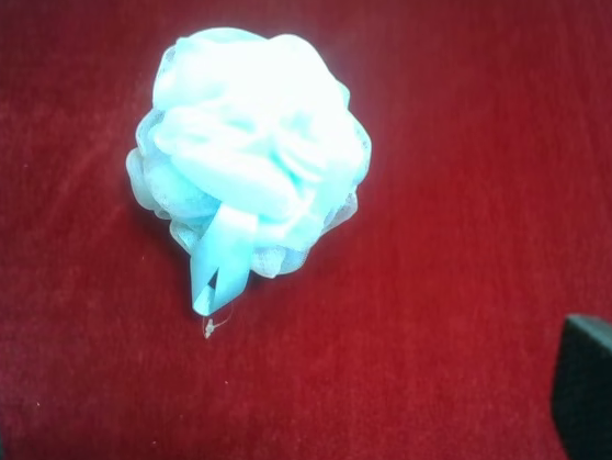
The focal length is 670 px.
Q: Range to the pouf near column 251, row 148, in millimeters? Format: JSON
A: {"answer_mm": 338}
